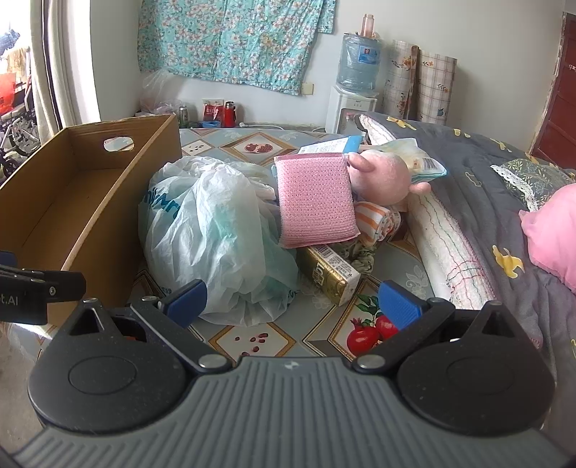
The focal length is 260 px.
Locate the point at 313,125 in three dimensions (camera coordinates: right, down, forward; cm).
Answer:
(15.5, -74.7, 196.4)

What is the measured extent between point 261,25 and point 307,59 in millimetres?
408

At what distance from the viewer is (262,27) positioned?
1.452 meters

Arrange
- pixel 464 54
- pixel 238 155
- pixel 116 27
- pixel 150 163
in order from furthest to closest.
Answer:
1. pixel 464 54
2. pixel 116 27
3. pixel 238 155
4. pixel 150 163

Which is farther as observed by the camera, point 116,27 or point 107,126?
point 116,27

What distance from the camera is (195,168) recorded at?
0.349 meters

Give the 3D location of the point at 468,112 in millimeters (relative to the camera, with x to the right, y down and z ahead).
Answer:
(1478, -928, 1772)

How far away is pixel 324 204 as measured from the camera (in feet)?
0.972

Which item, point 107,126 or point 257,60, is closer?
point 107,126

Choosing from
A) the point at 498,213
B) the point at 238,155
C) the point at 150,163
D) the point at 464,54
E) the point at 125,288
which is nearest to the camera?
the point at 125,288

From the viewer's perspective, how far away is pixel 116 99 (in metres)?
1.432

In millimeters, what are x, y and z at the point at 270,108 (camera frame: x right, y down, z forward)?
(-163, -854, 1871)

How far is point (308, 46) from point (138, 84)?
1310 mm

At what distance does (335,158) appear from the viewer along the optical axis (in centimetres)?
31.7

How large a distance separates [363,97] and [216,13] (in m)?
1.170

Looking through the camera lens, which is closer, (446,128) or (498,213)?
(498,213)

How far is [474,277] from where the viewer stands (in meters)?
0.277

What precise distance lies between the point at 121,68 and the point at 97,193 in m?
1.633

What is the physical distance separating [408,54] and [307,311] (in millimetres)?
1828

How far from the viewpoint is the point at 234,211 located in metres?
0.267

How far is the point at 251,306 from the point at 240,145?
0.427 meters

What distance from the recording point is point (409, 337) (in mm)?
67

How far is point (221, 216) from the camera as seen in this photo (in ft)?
0.843
